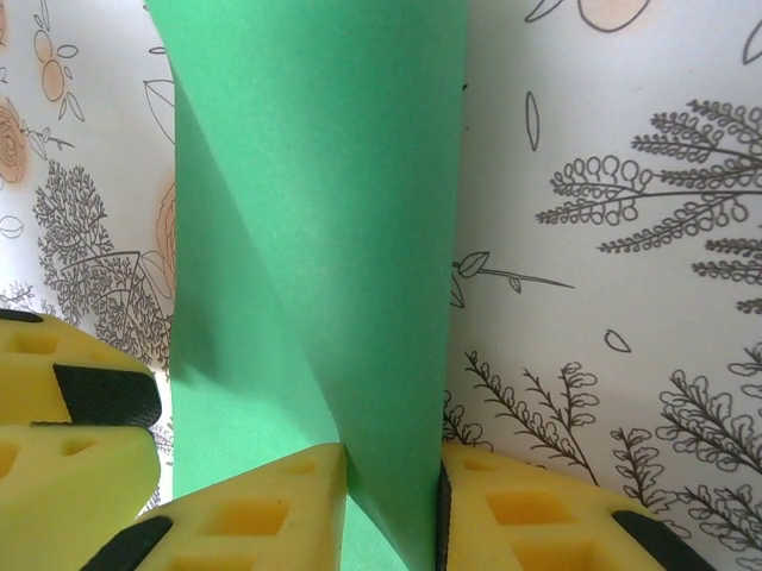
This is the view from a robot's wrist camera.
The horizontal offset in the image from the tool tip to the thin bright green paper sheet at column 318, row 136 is 0.01 metres to the left.
